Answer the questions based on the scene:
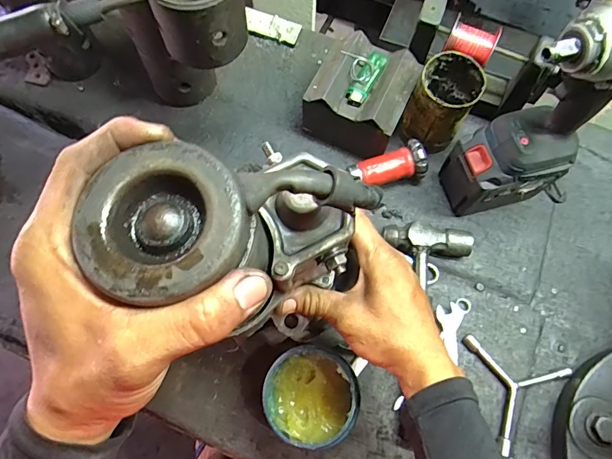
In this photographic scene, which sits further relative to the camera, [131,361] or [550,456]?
[550,456]

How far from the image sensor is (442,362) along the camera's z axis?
0.983 feet

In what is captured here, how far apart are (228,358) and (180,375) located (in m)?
0.057

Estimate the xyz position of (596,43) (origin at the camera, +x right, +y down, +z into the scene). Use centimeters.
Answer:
(20.4, -13.1, 29.5)

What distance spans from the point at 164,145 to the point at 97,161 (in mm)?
31

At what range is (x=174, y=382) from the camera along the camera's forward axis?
48.3 cm

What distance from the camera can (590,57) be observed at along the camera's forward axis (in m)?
0.300

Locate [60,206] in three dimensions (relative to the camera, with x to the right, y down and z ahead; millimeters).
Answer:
(-109, -10, 187)

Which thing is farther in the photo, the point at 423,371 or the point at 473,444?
the point at 423,371

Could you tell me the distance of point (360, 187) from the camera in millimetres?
211

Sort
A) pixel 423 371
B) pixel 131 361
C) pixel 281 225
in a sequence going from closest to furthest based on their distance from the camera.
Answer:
pixel 131 361 < pixel 281 225 < pixel 423 371

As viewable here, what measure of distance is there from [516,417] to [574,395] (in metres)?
0.065

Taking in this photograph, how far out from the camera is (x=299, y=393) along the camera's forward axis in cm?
44.5

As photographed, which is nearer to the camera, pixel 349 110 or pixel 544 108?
pixel 544 108

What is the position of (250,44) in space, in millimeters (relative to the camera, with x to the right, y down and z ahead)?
(-85, -283, 641)

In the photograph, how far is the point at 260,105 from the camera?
0.610 metres

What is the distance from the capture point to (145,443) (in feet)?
3.940

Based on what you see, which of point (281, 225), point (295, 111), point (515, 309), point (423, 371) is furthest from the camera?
point (295, 111)

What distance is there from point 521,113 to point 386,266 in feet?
0.881

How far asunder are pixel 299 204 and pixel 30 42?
0.304 m

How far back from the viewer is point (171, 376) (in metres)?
0.487

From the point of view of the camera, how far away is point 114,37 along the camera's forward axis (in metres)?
0.611

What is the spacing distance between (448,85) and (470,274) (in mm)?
246
